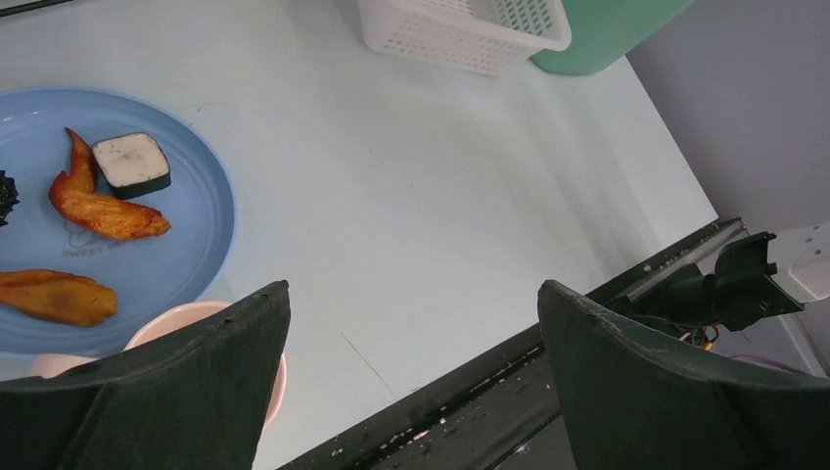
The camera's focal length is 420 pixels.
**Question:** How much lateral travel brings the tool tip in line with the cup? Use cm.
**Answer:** left by 19.5 cm

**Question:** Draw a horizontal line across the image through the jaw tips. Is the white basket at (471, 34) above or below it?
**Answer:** above

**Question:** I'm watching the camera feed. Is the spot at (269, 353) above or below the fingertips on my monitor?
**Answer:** below

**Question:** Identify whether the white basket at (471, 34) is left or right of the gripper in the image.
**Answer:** right

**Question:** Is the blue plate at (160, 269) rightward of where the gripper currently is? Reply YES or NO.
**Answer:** NO

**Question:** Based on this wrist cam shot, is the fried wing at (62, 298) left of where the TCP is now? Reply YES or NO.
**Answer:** YES

